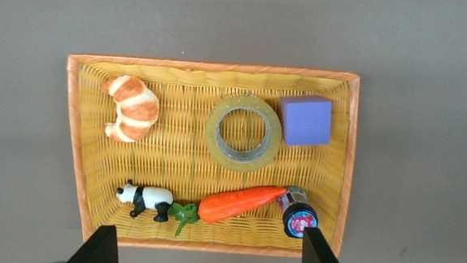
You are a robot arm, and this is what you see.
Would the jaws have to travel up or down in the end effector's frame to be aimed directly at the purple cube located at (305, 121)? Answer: up
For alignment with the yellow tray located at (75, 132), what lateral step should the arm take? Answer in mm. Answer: left by 205 millimeters
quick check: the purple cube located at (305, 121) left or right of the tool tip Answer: right
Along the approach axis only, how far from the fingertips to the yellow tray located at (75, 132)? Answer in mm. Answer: 277 millimeters
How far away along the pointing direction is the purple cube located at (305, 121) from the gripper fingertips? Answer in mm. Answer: 271 millimeters
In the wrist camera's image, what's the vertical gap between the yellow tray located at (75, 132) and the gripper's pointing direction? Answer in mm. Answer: up by 30 millimeters
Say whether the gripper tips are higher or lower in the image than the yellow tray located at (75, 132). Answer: lower
